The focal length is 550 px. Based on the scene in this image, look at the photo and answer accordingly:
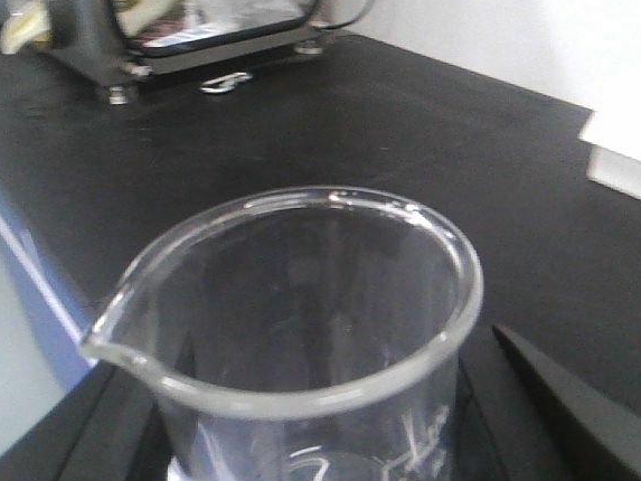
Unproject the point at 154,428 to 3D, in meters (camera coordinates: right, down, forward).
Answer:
(-0.026, 0.030, 0.088)

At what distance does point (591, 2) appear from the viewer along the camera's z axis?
753mm

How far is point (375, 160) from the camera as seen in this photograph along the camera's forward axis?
670 millimetres

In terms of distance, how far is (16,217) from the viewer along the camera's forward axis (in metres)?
0.555

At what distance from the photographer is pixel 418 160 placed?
67.2 centimetres

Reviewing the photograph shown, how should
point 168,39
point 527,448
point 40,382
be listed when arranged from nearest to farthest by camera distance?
point 527,448
point 168,39
point 40,382

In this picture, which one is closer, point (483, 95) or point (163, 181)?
point (163, 181)

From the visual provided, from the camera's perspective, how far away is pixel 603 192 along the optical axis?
61.4cm

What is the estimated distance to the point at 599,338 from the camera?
17.14 inches

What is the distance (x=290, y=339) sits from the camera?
0.148 metres

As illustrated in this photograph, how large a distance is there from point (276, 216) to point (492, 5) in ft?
2.808

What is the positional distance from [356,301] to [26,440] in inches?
3.34

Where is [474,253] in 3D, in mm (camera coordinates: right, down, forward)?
(133, 11, 479)

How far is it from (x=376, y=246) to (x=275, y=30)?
846 millimetres

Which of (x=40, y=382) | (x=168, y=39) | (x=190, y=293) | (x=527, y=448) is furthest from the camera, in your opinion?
(x=40, y=382)

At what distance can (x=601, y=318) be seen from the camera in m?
0.454

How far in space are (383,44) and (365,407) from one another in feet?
3.463

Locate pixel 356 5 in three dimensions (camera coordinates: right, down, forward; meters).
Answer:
(0.070, -0.462, 1.070)

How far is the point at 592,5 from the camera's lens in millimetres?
753

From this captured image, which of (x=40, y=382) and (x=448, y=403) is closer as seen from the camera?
(x=448, y=403)

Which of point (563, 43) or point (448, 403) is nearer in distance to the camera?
point (448, 403)

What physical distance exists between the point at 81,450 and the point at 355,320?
0.272ft

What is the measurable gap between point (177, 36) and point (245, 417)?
2.699 ft
